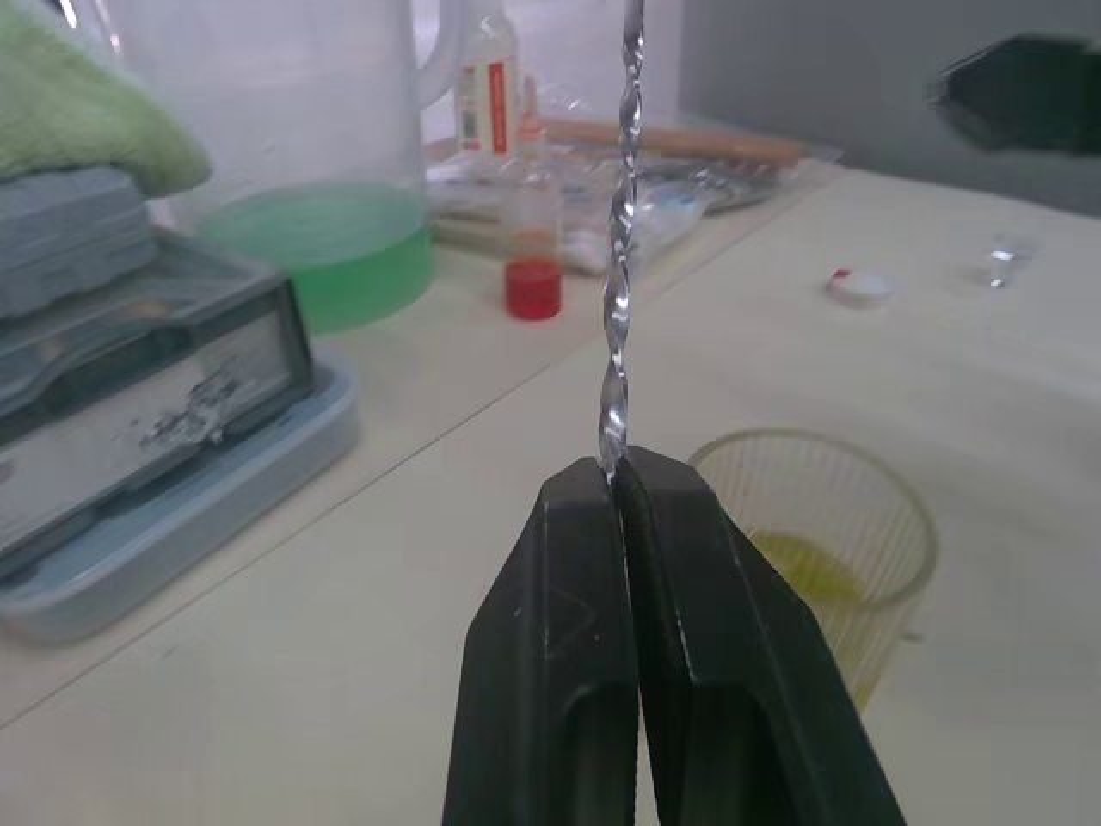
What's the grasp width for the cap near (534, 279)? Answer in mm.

35 mm

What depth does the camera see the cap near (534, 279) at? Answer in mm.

429 mm

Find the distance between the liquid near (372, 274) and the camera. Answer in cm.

42.7 cm

